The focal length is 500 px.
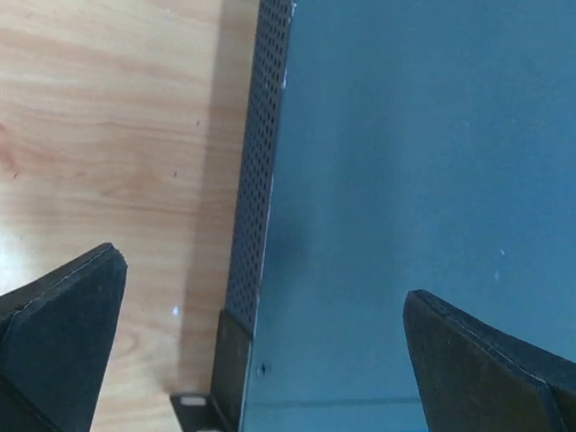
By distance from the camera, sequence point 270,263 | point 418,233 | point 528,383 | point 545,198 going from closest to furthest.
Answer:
point 528,383 < point 270,263 < point 418,233 < point 545,198

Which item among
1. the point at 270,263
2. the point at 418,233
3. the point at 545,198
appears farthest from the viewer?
the point at 545,198

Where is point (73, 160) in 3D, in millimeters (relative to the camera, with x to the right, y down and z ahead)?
(-85, -22, 193)

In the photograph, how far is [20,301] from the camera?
10.3cm

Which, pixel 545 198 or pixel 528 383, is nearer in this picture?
pixel 528 383

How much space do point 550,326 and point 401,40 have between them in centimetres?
15.0

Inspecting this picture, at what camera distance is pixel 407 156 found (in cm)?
20.0

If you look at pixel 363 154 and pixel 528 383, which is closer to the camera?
pixel 528 383

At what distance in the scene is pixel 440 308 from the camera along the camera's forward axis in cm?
12.5

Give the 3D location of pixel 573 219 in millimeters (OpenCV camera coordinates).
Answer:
(133, 2, 237)

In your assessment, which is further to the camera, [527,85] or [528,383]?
[527,85]

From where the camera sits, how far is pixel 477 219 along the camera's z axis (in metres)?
0.216

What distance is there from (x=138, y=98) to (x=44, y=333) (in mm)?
126

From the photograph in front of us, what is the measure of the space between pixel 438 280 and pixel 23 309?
16.3 centimetres

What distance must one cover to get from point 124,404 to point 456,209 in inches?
6.45

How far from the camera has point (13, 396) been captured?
0.277 ft

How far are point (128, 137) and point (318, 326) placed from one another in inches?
4.23

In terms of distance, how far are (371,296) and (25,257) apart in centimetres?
13.7

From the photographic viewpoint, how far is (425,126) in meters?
0.202

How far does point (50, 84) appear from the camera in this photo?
0.188 meters

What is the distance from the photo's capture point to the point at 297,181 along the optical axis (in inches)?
7.21

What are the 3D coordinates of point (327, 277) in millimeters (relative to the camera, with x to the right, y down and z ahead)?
(15, 23, 191)

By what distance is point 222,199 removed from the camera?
0.218m
